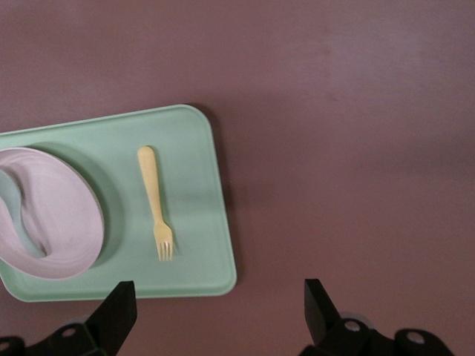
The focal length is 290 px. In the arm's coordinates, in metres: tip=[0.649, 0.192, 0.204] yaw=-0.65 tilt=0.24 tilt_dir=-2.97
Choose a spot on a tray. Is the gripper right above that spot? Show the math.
Tray: pixel (99, 147)
Spot straight below the gripper: (255, 180)
Offset right in the picture ≈ -0.200 m
Offset up in the picture ≈ 0.040 m
Picture right, in the arm's axes = (cos(yaw), sin(yaw)) = (cos(-0.65), sin(-0.65)) = (0.796, -0.605)
Picture up, in the arm's axes = (-sin(yaw), cos(yaw)) = (0.605, 0.796)
Move = offset right × picture right + offset up × picture up = -0.200 × (0.796, -0.605) + 0.040 × (0.605, 0.796) = (-0.135, 0.153) m
New position = tip + move = (0.649, 0.192) + (-0.135, 0.153) = (0.514, 0.345) m
Distance to move = √((-0.135)² + 0.153²) = 0.204 m
Lined up (within 0.02 m)? 0.204 ≥ 0.02, so no
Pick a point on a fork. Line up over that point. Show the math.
Fork: pixel (147, 161)
Spot straight below the gripper: (255, 180)
Offset right in the picture ≈ -0.137 m
Offset up in the picture ≈ 0.024 m
Picture right, in the arm's axes = (cos(yaw), sin(yaw)) = (cos(-0.65), sin(-0.65)) = (0.796, -0.605)
Picture up, in the arm's axes = (-sin(yaw), cos(yaw)) = (0.605, 0.796)
Move = offset right × picture right + offset up × picture up = -0.137 × (0.796, -0.605) + 0.024 × (0.605, 0.796) = (-0.095, 0.102) m
New position = tip + move = (0.649, 0.192) + (-0.095, 0.102) = (0.554, 0.294) m
Distance to move = √((-0.095)² + 0.102²) = 0.139 m
Lined up to begin with (within 0.02 m)? 0.139 ≥ 0.02, so no
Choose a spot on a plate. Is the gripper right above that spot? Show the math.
Plate: pixel (61, 213)
Spot straight below the gripper: (255, 180)
Offset right in the picture ≈ -0.273 m
Offset up in the picture ≈ -0.053 m
Picture right, in the arm's axes = (cos(yaw), sin(yaw)) = (cos(-0.65), sin(-0.65)) = (0.796, -0.605)
Picture up, in the arm's axes = (-sin(yaw), cos(yaw)) = (0.605, 0.796)
Move = offset right × picture right + offset up × picture up = -0.273 × (0.796, -0.605) + (-0.053) × (0.605, 0.796) = (-0.249, 0.123) m
New position = tip + move = (0.649, 0.192) + (-0.249, 0.123) = (0.400, 0.315) m
Distance to move = √((-0.249)² + 0.123²) = 0.278 m
Lined up (within 0.02 m)? 0.278 ≥ 0.02, so no
